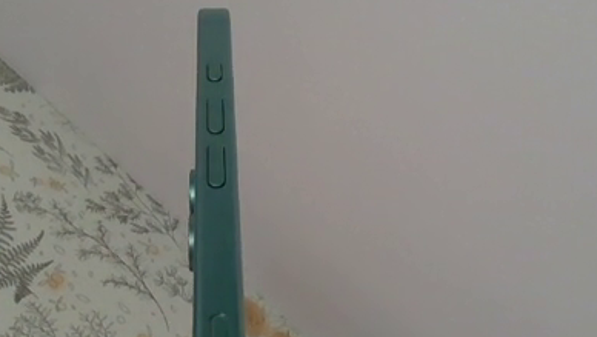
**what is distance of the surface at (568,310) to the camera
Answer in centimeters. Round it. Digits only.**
47

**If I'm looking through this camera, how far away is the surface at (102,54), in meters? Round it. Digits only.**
0.55

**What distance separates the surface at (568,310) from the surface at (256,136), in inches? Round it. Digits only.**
10

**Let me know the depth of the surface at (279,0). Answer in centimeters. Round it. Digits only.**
47

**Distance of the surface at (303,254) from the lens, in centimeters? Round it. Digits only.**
54

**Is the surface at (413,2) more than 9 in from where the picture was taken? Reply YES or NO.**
YES

